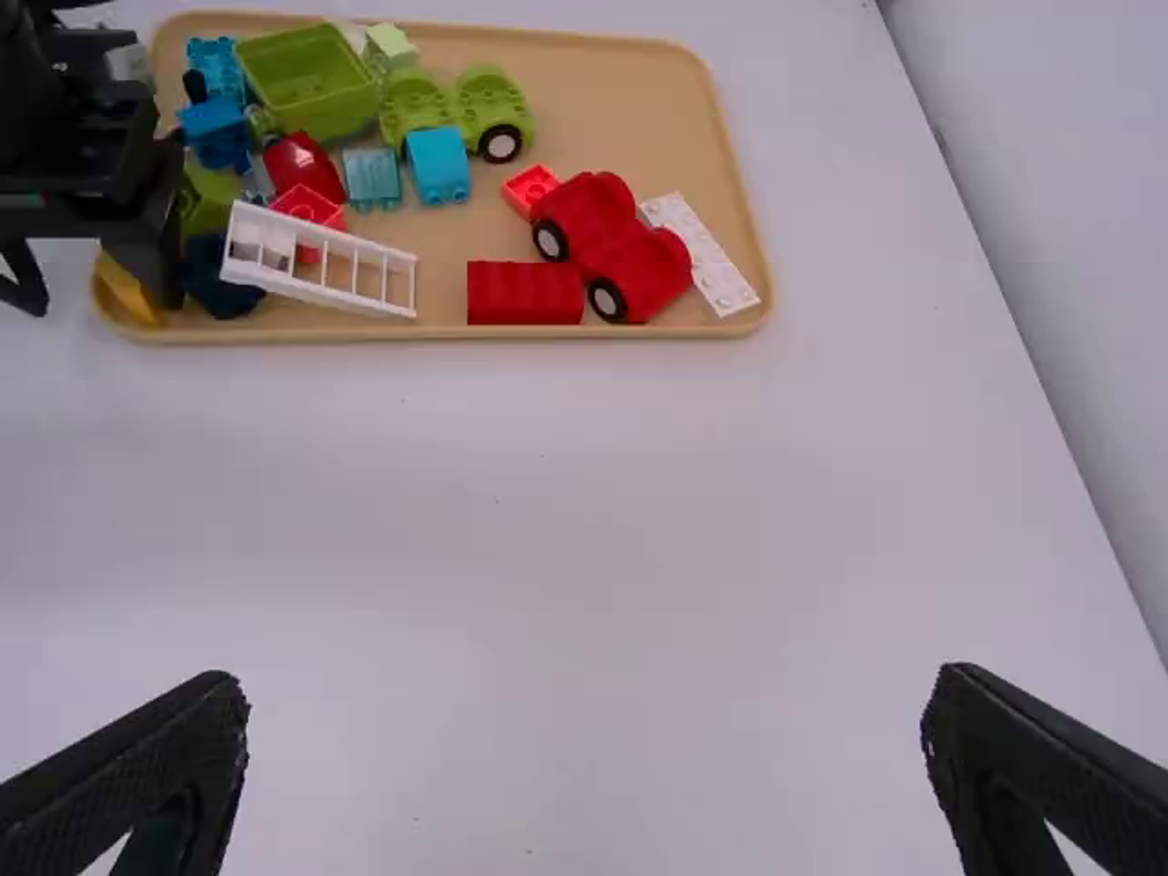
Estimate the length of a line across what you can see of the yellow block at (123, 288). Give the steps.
Physical size ≈ 4.1 cm
Edges: (97, 262), (159, 324)
Size in the image = √((159 − 97)² + (324 − 262)²) = 88 px
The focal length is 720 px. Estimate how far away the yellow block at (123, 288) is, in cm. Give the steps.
Distance from the camera = focal length × physical size / size in the image = 720 × 4.1 / 88 = 33.5 cm
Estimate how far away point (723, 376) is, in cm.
41.7
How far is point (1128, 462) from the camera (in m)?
0.424
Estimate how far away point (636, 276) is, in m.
0.403
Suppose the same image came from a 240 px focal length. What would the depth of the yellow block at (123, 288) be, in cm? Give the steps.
Distance from the camera = focal length × physical size / size in the image = 240 × 4.1 / 88 = 11.2 cm
